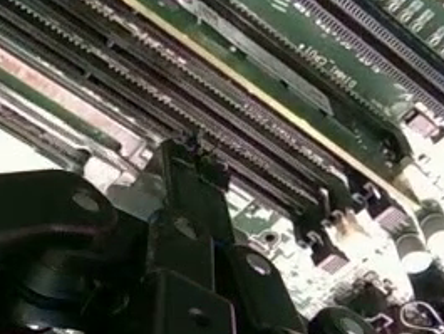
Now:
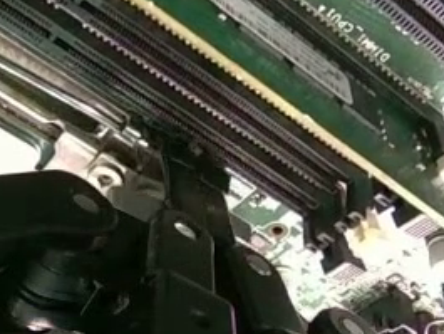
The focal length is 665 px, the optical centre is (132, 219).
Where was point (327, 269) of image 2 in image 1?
[317, 262]
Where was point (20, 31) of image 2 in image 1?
[60, 70]
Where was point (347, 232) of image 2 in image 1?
[331, 229]
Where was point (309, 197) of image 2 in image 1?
[297, 203]
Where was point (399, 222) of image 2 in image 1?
[374, 214]
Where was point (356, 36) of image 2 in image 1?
[329, 67]
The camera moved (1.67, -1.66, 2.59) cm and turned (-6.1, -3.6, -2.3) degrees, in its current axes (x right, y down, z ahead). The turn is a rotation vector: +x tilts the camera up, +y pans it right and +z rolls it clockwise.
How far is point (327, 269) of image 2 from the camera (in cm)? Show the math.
Same point in image 1: (317, 262)
Lens distortion: small
Without the rotation = (317, 262) rotated by (6.1, 3.6, 2.3) degrees = (362, 200)
Shift in y = 200 - 269 = -69 px
Pixels from centre = 200 - 219 = -19 px
Depth = (focal length * move down - pixels from centre * move ahead) / shift = (665 * (-1.66) - (-19) * 2.59) / (-69) = (-1103.9 - (-49.21)) / (-69) = -1054.69 / (-69) = 15.3 cm
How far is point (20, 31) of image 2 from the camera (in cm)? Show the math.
Same point in image 1: (60, 70)
Lens distortion: small
Without the rotation = (60, 70) rotated by (6.1, 3.6, 2.3) degrees = (108, -8)
Shift in x = 108 - 20 = 88 px
Pixels from centre = 108 - 132 = -24 px
Depth = (focal length * move right - pixels from centre * move ahead) / shift = (665 * 1.67 - (-24) * 2.59) / 88 = (1110.55 - (-62.16)) / 88 = 1172.71 / 88 = 13.3 cm
